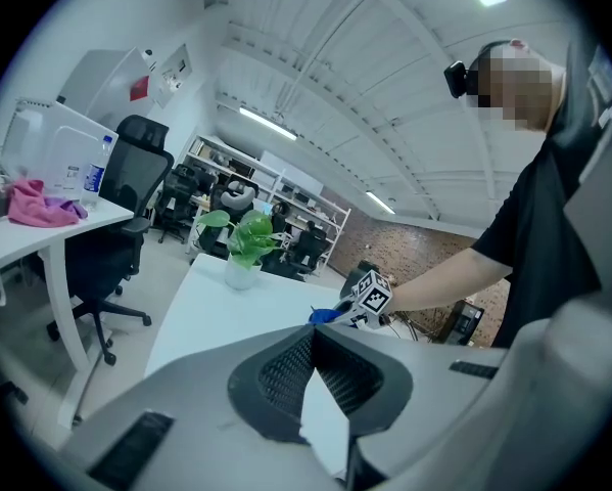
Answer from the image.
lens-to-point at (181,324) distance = 0.7 ft.
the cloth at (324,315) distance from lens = 1.4 ft.
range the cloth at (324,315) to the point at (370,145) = 10.5 ft.
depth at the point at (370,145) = 8.3 ft.
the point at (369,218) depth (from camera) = 17.5 ft.
